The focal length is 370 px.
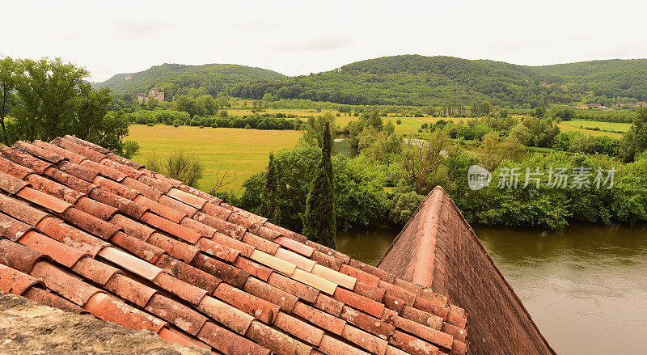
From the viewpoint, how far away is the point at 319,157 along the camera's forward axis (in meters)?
32.7

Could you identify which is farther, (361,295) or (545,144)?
(545,144)

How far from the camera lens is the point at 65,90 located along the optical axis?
28.5 metres

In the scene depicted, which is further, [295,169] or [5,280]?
[295,169]

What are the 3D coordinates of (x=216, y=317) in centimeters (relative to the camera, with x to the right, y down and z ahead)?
(-69, 90, 237)

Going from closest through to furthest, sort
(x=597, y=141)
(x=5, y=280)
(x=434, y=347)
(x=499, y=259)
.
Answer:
(x=5, y=280) → (x=434, y=347) → (x=499, y=259) → (x=597, y=141)

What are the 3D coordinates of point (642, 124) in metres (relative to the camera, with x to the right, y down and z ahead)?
(42.96, -7.08, 49.91)

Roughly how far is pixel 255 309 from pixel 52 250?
1.40m

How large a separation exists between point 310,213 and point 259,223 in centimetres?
1841

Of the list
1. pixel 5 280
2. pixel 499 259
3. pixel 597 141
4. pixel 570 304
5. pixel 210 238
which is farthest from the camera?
pixel 597 141

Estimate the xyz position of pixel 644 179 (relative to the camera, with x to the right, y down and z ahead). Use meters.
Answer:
(31.17, 0.24, 36.03)

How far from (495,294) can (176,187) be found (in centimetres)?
611

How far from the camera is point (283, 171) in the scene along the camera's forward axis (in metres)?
31.5

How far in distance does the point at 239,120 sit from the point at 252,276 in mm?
74743

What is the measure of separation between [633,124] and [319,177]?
55132mm

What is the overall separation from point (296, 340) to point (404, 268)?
4312 mm

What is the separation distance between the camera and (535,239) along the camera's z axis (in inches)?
1214

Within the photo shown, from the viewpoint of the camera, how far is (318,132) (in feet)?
186

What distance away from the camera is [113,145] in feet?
99.7

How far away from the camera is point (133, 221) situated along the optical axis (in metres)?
3.02

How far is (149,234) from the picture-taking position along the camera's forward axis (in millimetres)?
2924

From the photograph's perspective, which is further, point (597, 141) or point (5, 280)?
point (597, 141)

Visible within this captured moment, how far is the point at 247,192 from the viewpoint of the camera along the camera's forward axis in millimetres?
30906
